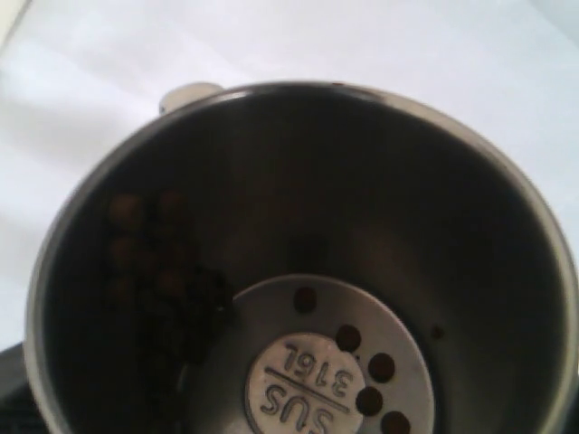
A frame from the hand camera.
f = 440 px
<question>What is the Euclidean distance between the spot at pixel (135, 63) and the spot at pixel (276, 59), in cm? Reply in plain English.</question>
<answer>13.2 cm</answer>
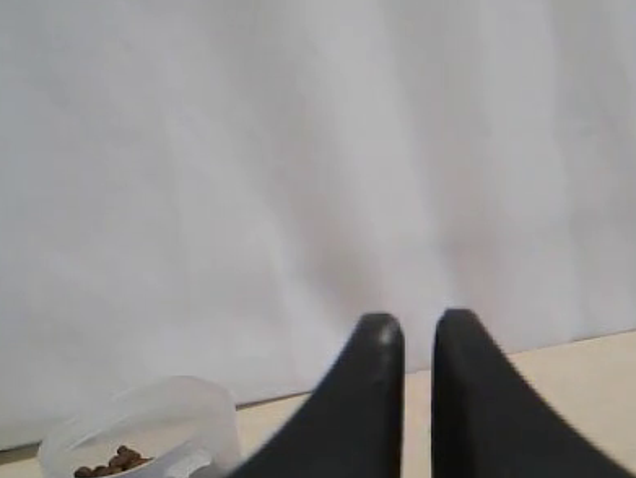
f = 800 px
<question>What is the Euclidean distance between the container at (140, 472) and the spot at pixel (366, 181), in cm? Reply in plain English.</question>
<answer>39.9 cm</answer>
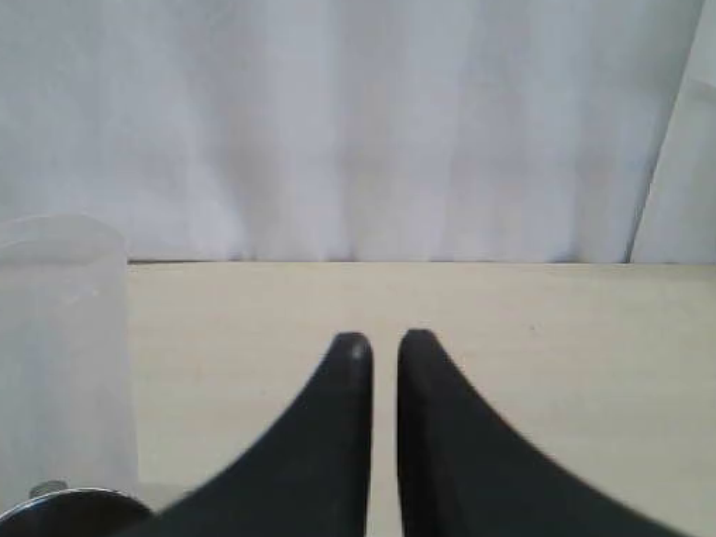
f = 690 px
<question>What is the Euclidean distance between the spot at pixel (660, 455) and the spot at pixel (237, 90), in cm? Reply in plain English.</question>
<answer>46.8 cm</answer>
